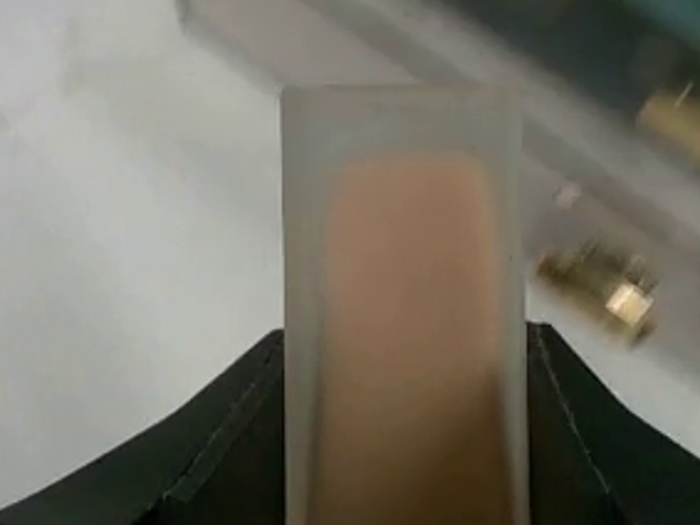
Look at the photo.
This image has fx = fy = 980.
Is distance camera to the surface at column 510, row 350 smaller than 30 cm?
Yep.

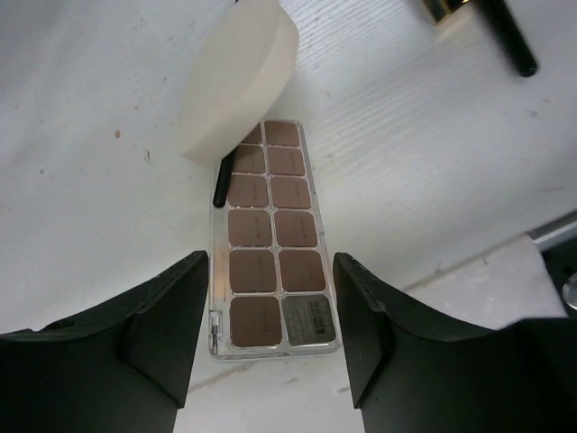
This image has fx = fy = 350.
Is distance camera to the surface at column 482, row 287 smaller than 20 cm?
Nope.

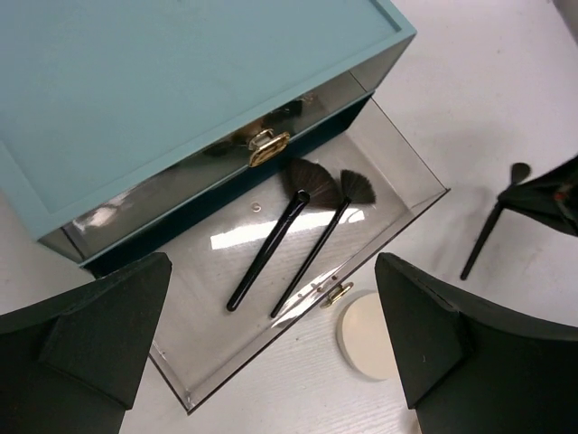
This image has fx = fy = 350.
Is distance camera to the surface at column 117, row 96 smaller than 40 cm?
Yep.

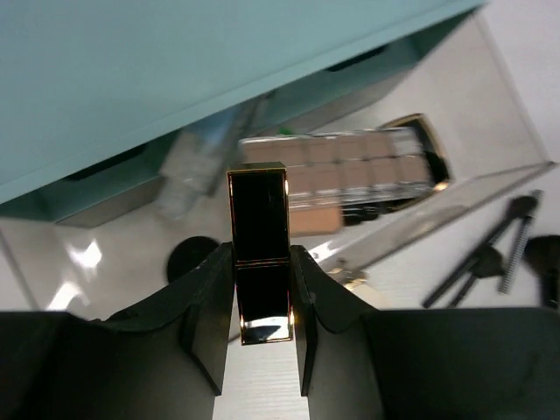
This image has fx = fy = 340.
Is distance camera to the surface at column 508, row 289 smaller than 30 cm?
Nope.

